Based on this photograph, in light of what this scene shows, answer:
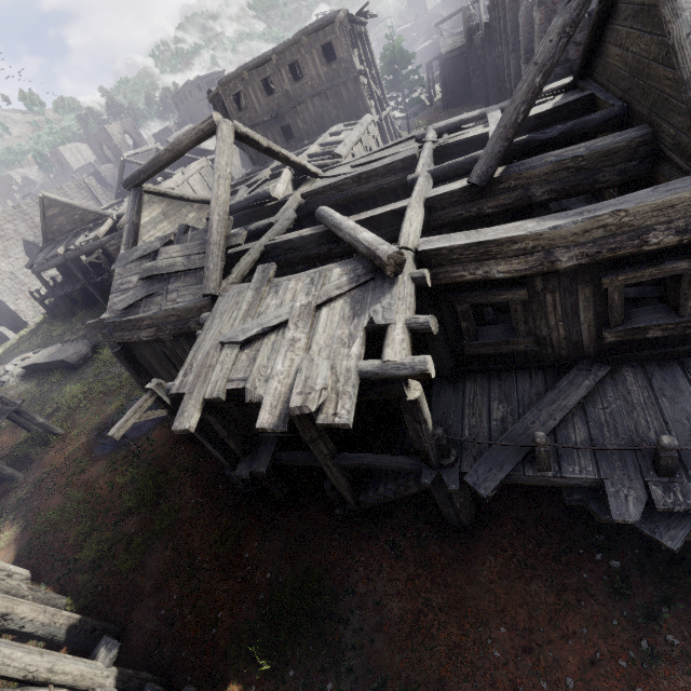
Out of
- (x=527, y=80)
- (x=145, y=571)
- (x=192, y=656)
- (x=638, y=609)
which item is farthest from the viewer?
(x=145, y=571)

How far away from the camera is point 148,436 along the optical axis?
580 inches

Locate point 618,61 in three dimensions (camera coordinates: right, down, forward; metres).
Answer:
(5.95, -6.20, 7.54)

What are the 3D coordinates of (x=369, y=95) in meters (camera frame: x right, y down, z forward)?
(1.61, -16.59, 22.94)

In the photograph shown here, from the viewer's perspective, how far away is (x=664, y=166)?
6000mm

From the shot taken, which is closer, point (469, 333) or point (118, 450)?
point (469, 333)

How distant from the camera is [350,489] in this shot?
26.4ft

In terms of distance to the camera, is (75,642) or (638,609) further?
(75,642)

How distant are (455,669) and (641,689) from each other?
2.77 m

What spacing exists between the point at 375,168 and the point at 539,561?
11492mm

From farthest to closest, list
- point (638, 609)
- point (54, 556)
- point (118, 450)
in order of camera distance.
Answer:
point (118, 450) → point (54, 556) → point (638, 609)

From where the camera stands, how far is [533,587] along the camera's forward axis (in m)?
6.61

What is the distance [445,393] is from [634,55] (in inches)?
296

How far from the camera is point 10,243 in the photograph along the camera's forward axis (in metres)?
32.6

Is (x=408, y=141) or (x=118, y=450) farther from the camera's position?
(x=118, y=450)

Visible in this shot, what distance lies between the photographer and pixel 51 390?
21.5 m

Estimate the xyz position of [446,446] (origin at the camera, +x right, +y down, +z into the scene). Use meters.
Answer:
(1.78, 1.78, 6.11)

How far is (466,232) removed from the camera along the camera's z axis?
19.8ft

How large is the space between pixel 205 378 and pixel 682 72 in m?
8.75

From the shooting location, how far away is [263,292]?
24.2 ft

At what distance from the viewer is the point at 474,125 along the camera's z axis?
1128 cm

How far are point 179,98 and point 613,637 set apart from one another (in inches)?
3160

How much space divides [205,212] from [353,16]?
16596 mm
